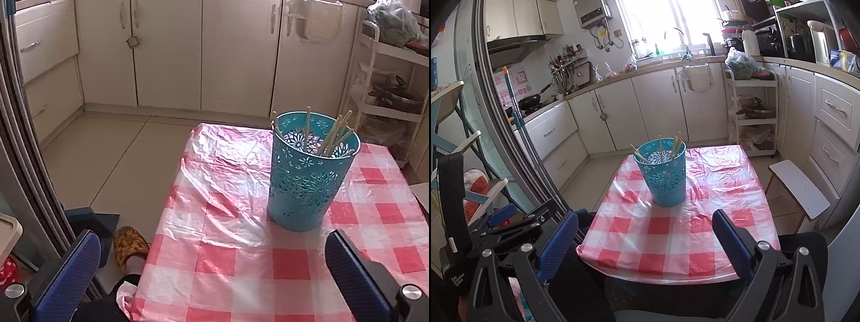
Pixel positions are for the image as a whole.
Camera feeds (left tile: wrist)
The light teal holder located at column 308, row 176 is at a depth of 35 cm.
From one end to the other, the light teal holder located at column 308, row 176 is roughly 19 cm.
